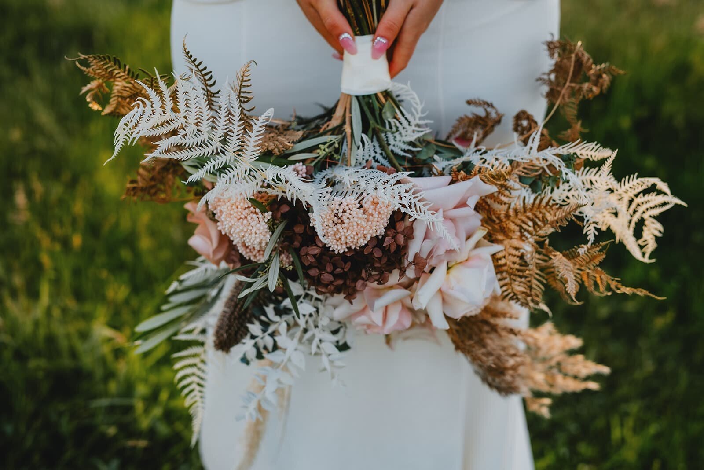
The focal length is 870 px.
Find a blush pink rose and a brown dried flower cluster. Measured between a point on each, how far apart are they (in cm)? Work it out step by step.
Blush pink rose: pixel (452, 217), depth ≈ 75.6 cm
Brown dried flower cluster: pixel (348, 261), depth ≈ 75.9 cm
Gap in the image plane ≈ 9.8 cm
Depth gap = 75.9 - 75.6 = 0.3 cm
Distance = √(gap in the image plane² + depth gap²) = √(9.8² + 0.3²) = 9.8 cm
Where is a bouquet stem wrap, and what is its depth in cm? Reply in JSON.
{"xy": [364, 70], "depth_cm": 79.6}
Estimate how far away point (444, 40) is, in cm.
86.2
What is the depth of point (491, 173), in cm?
76.0
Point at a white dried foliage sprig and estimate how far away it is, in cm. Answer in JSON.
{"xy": [588, 191], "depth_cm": 79.7}
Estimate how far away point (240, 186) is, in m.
0.71
